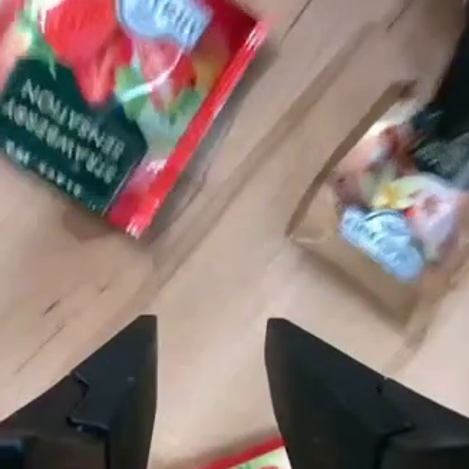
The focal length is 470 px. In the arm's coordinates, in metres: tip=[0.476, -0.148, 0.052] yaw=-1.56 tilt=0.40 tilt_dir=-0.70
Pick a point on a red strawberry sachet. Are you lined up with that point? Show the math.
Red strawberry sachet: at (98, 98)
Spot straight below the gripper: (179, 317)
Gap right in the picture: about -0.024 m
Gap up in the picture: about 0.064 m
Picture right, in the arm's axes = (cos(yaw), sin(yaw)) = (cos(-1.56), sin(-1.56)) = (0.011, -1.000)
Picture up, in the arm's axes = (-sin(yaw), cos(yaw)) = (1.000, 0.011)
Move = gap right * picture right + gap up * picture up = -0.024 * (0.011, -1.000) + 0.064 * (1.000, 0.011) = (0.064, 0.025) m
Target = tip + move = (0.476, -0.148) + (0.064, 0.025) = (0.540, -0.123) m
Length of the move = sqrt(0.064^2 + 0.025^2) = 0.069 m
Lined up (within 0.02 m)? 0.069 >= 0.02, so no
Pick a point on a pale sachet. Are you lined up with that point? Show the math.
Pale sachet: at (387, 214)
Spot straight below the gripper: (179, 317)
Gap right in the picture: about 0.070 m
Gap up in the picture: about 0.032 m
Picture right, in the arm's axes = (cos(yaw), sin(yaw)) = (cos(-1.56), sin(-1.56)) = (0.011, -1.000)
Picture up, in the arm's axes = (-sin(yaw), cos(yaw)) = (1.000, 0.011)
Move = gap right * picture right + gap up * picture up = 0.070 * (0.011, -1.000) + 0.032 * (1.000, 0.011) = (0.033, -0.070) m
Target = tip + move = (0.476, -0.148) + (0.033, -0.070) = (0.509, -0.218) m
Length of the move = sqrt(0.033^2 + (-0.070)^2) = 0.077 m
Lined up (within 0.02 m)? 0.077 >= 0.02, so no
